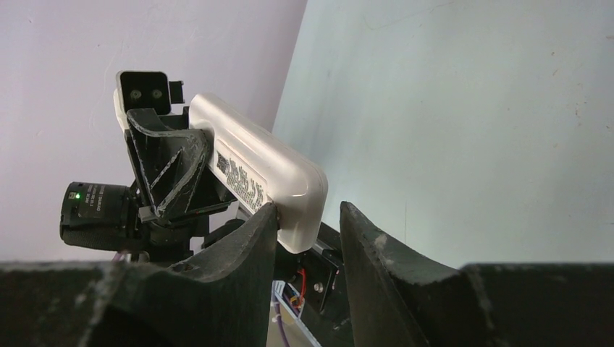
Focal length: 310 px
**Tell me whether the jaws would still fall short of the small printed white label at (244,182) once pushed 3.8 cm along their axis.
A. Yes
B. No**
B. No

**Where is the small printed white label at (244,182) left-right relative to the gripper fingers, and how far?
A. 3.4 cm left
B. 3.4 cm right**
A. 3.4 cm left

